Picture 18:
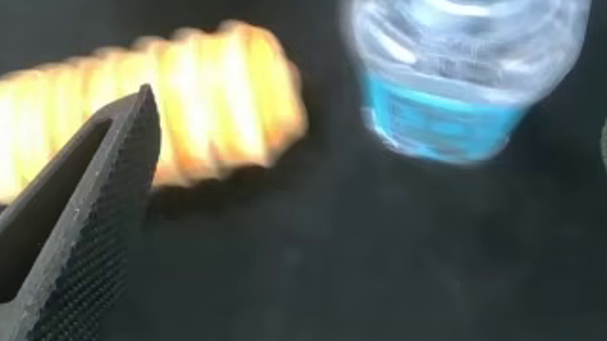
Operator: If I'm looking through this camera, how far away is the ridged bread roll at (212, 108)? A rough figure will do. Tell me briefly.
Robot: About 25 centimeters from the camera.
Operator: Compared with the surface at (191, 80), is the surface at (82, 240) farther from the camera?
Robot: No.
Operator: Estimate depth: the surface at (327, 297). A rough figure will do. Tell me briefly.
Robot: The camera is 26 centimeters from the surface at (327, 297).
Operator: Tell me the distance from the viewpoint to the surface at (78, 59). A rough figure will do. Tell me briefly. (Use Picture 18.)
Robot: 30 centimeters.
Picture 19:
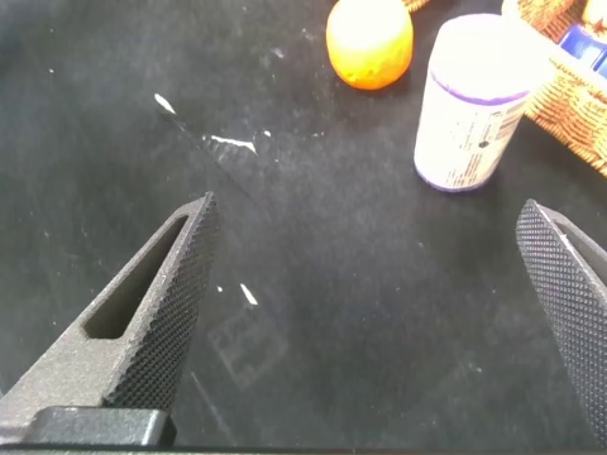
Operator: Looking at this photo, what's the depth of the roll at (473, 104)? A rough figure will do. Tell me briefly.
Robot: It's 22 centimeters away.
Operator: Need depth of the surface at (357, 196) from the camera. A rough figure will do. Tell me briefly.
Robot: I'd estimate 33 centimeters.
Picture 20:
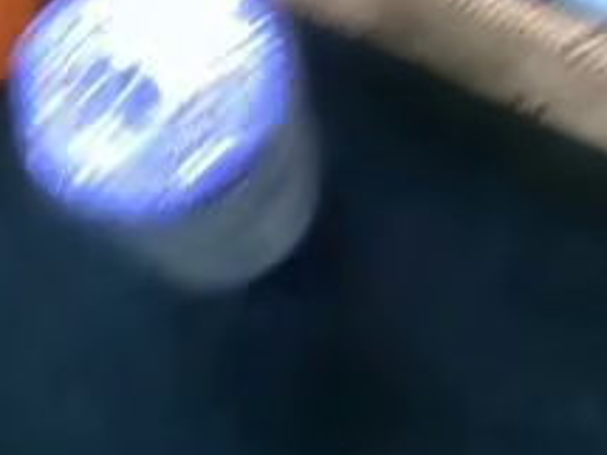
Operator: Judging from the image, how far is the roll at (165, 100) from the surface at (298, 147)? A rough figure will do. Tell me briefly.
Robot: 5 centimeters or so.
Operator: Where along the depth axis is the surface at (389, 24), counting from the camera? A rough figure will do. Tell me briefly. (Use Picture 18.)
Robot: Maybe 14 centimeters.
